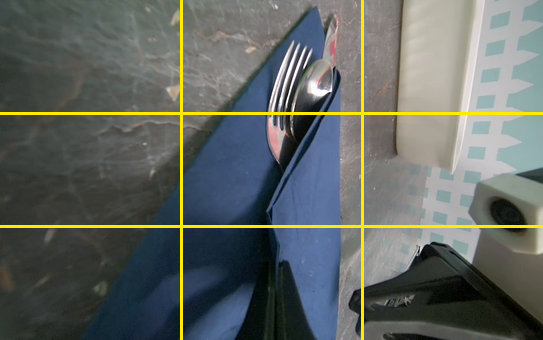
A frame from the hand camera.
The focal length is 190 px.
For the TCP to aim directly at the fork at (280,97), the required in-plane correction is 4 millimetres to the right and 72 millimetres up.
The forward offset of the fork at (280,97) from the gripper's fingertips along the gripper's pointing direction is 44 millimetres.
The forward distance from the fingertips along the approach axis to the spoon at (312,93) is 56 millimetres.
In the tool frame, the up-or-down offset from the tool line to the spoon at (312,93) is 72 millimetres up.
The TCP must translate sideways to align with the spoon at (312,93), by 24 millimetres to the right.
